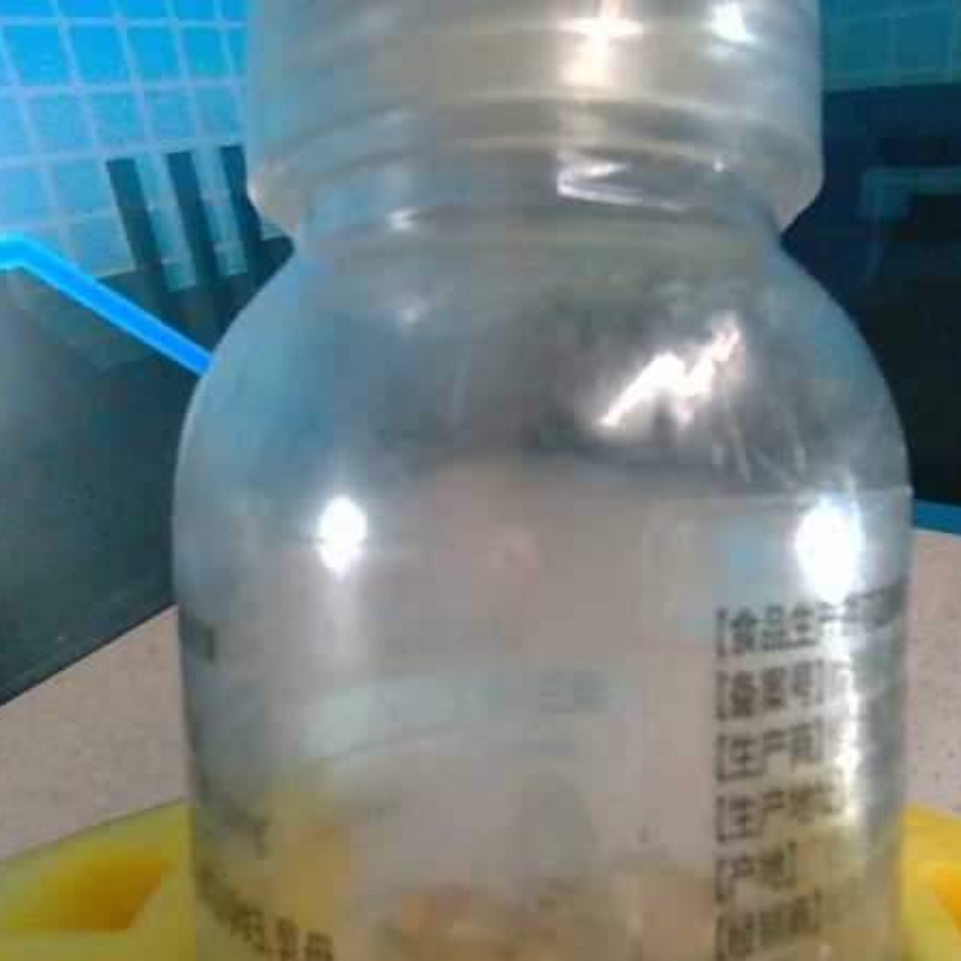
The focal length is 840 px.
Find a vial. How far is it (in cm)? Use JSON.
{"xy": [540, 560], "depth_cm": 4.7}
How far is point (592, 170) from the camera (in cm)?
5.3
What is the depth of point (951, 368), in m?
0.614
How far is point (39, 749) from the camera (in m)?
0.471
